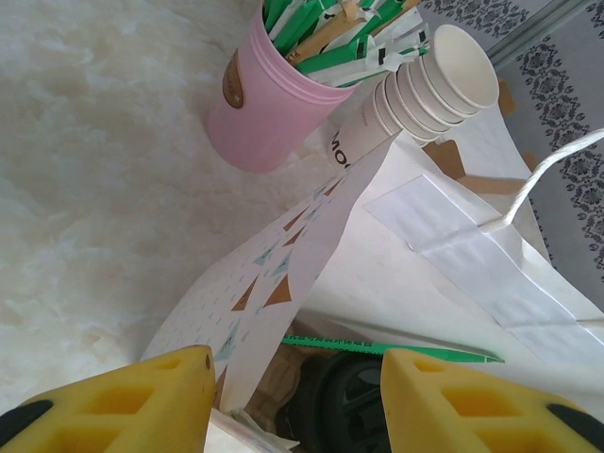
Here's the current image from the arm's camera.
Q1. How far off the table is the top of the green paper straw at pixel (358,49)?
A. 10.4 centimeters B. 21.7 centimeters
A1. B. 21.7 centimeters

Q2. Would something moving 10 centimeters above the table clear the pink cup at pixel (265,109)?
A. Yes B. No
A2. B. No

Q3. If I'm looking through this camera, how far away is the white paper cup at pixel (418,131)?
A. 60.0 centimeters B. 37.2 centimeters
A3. B. 37.2 centimeters

